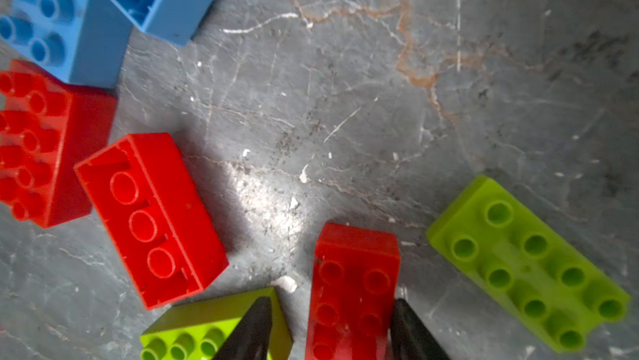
After a horizontal flip of the picture, would the red lego @ (356, 291) sit further to the right or left than the lime lego @ (209, 332)?
left
Which object has less sideways clearance from the picture's left border, the red lego @ (356, 291) or the lime lego @ (209, 332)?
the lime lego
